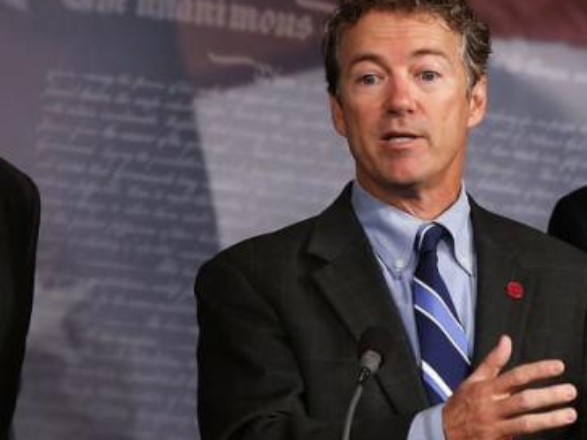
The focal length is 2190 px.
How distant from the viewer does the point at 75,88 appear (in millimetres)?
5003

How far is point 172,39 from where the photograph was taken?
5.09 meters

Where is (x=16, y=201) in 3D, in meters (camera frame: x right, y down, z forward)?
(-0.48, -0.03, 3.80)

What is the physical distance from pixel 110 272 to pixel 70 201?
7.4 inches

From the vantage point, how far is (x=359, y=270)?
136 inches

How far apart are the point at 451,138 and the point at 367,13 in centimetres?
25

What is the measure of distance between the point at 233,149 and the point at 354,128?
1.55m

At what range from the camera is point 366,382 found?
3063 mm

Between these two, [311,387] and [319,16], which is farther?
[319,16]

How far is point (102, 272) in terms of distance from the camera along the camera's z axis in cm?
498

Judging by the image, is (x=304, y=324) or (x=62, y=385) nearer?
(x=304, y=324)

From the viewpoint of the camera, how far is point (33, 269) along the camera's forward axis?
3.73 m

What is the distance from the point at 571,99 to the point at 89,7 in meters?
1.21

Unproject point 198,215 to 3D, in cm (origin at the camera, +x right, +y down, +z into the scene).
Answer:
(-22, -1, 508)

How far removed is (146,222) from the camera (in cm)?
503

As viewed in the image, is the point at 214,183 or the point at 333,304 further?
the point at 214,183

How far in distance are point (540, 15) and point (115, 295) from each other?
4.16 feet

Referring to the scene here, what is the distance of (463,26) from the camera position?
142 inches

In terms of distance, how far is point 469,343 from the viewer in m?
3.43

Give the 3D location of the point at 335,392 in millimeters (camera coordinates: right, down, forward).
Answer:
(64, 262, 3343)

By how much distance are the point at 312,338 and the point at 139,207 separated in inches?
67.2
